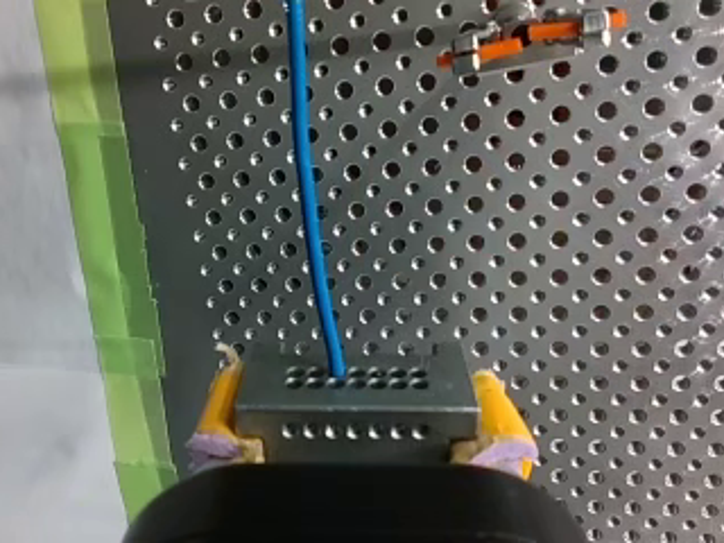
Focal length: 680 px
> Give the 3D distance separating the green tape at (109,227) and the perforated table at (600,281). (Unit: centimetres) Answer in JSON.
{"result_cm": 27}
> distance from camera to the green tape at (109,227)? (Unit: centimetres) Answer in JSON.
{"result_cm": 38}
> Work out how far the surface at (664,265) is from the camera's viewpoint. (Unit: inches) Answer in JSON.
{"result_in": 13}
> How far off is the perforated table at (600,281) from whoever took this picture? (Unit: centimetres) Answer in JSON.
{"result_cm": 35}
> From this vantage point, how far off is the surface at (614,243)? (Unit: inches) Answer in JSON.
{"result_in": 13}
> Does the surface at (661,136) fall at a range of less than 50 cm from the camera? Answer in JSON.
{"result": true}
